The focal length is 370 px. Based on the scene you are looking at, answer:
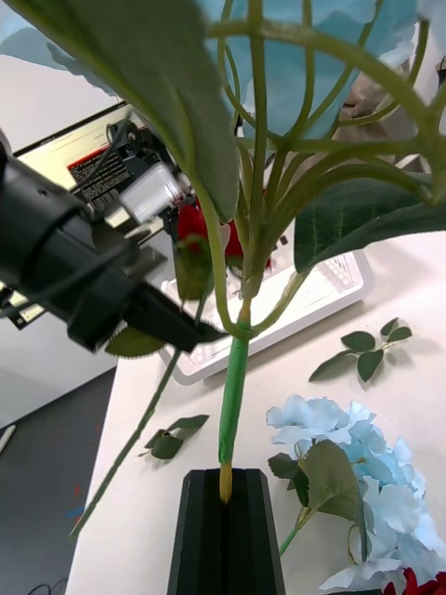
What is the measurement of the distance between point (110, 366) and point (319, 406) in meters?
2.654

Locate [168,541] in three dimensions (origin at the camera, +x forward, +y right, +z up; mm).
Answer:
(420, -58, -282)

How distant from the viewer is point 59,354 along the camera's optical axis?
2.660 meters

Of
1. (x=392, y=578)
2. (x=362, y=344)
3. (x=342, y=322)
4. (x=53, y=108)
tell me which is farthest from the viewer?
(x=53, y=108)

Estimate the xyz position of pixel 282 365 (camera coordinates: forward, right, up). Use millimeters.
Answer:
(570, 101, -105)

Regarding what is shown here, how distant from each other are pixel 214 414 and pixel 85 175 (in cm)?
154.2

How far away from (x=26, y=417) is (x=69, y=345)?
2.635ft

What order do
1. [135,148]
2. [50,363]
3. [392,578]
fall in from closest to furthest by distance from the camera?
[392,578] → [135,148] → [50,363]

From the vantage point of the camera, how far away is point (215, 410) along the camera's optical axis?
0.566 m

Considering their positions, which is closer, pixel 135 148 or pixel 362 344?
pixel 362 344

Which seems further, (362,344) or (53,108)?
(53,108)

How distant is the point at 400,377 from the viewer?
439 millimetres

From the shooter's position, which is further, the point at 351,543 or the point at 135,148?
the point at 135,148

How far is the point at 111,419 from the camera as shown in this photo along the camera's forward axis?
70.5 centimetres

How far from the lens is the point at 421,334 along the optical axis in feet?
1.560

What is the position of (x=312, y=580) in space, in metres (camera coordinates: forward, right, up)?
(0.314, 0.082, -0.245)

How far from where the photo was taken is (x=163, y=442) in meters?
0.534

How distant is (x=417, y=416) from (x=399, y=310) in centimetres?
19.0

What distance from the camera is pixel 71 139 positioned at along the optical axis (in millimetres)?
1673

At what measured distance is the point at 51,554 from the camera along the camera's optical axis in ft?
5.213

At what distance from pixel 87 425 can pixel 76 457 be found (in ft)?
0.845

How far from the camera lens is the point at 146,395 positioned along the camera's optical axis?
0.713m

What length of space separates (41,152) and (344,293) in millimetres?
1599
